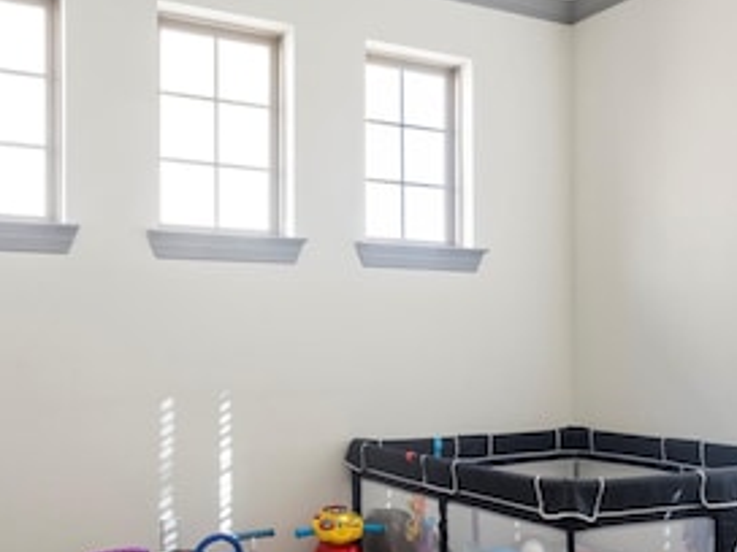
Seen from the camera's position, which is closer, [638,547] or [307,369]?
[638,547]

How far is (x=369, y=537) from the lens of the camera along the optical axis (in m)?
3.31

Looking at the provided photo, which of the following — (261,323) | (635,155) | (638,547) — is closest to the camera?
(638,547)

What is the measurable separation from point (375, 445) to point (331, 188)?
1.06m

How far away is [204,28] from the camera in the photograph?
3.31m

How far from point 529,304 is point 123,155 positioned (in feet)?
6.72

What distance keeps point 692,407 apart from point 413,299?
122cm

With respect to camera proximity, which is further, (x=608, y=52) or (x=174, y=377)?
(x=608, y=52)

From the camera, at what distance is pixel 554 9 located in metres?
4.18

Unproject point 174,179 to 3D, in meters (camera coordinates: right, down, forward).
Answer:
(-0.77, -0.38, 3.21)

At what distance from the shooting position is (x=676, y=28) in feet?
12.3

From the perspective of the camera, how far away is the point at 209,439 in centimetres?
314

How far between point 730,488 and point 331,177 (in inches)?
71.5

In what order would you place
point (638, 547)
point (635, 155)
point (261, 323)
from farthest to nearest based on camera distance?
point (635, 155)
point (261, 323)
point (638, 547)

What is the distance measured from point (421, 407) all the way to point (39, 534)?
1.67 metres

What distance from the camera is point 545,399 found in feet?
13.5

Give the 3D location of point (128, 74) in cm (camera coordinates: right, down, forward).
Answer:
(-89, -75, 301)

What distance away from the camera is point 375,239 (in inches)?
143

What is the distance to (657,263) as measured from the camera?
3808mm

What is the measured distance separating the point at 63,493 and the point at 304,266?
126cm

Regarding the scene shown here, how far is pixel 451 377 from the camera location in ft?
12.4

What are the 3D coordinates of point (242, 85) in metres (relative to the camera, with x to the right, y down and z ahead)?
(-0.53, -0.78, 3.40)

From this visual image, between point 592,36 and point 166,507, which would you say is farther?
point 592,36
